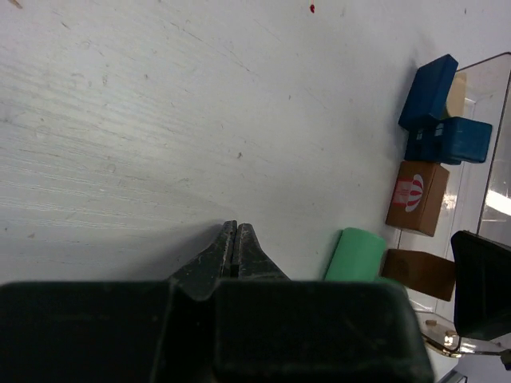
Pulling the green cylinder at (x=355, y=262) toward the side edge of the photo it's closest to: right or left?
Right.
Would the right arm have the shorter reach to the box at (x=421, y=183), if arms stood at the photo's left and right edges?
Yes.
